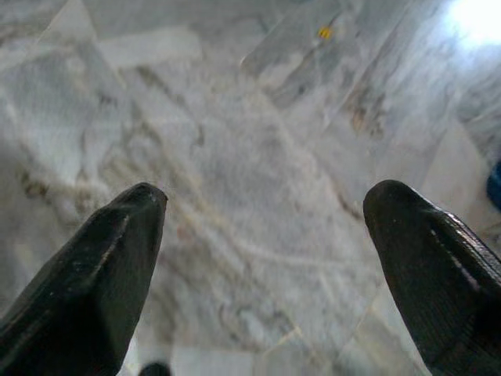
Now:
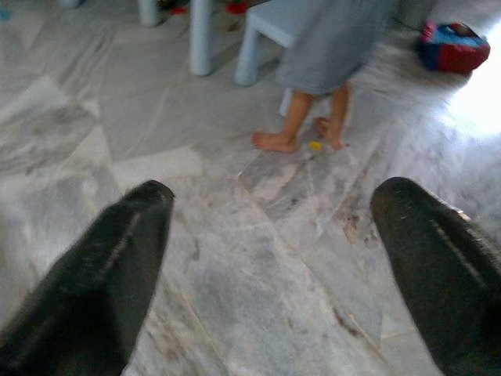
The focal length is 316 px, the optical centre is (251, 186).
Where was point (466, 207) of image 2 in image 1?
[470, 107]
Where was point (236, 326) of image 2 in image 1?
[244, 209]
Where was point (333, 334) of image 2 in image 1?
[337, 217]
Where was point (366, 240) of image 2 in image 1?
[372, 132]
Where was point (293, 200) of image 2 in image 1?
[301, 89]
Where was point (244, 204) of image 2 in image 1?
[249, 92]
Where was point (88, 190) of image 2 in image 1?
[74, 69]
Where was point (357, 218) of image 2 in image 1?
[364, 110]
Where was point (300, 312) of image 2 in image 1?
[307, 198]
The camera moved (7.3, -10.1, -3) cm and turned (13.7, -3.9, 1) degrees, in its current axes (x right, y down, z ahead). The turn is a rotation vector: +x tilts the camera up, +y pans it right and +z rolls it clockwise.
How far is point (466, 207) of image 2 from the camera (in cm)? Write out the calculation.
In image 1: (470, 107)
Lens distortion: small
With the camera's turn undone = (470, 107) rotated by (-13.7, 3.9, -1) degrees = (495, 178)
Shift in x = 495 - 466 = 29 px
Pixels from centre = 495 - 251 = 244 px
Depth = (focal length * move right - pixels from centre * move ahead) / shift = (316 * 7.3 - 244 * (-3)) / 29 = (2306.8 - (-732)) / 29 = 3038.8 / 29 = 104.8 cm
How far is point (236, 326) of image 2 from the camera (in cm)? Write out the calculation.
In image 1: (244, 209)
Lens distortion: small
With the camera's turn undone = (244, 209) rotated by (-13.7, 3.9, -1) degrees = (267, 288)
Shift in y = 288 - 326 = -38 px
Pixels from centre = 288 - 186 = 102 px
Depth = (focal length * move down - pixels from centre * move ahead) / shift = (316 * (-10.1) - 102 * (-3)) / (-38) = (-3191.6 - (-306)) / (-38) = -2885.6 / (-38) = 75.9 cm
